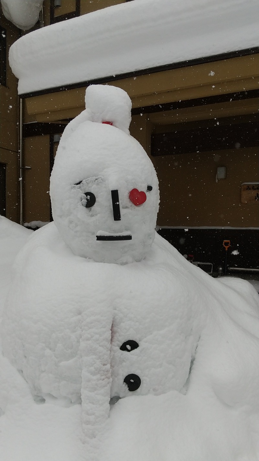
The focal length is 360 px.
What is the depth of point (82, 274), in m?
2.109
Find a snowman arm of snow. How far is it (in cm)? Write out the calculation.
Location: (95, 372)
Edge pixels: (92, 439), (98, 312)
Apparent span = sqrt((98 - 92)**2 + (439 - 312)**2) = 127 px
Actual span ~ 71.0 cm
Depth = focal length * actual span / apparent span = 360 * 71.0 / 127 = 201.3 cm
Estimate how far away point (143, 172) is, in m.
2.170
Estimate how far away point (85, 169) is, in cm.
211.9
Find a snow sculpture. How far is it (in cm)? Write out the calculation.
Location: (104, 183)
Edge pixels: (97, 85), (111, 262)
Apparent span = sqrt((111 - 97)**2 + (262 - 85)**2) = 178 px
Actual span ~ 105.6 cm
Depth = focal length * actual span / apparent span = 360 * 105.6 / 178 = 213.6 cm
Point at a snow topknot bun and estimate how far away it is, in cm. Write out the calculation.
Location: (109, 105)
Edge pixels: (87, 88), (129, 122)
Apparent span = sqrt((129 - 87)**2 + (122 - 88)**2) = 54 px
Actual span ~ 34.2 cm
Depth = focal length * actual span / apparent span = 360 * 34.2 / 54 = 228.0 cm
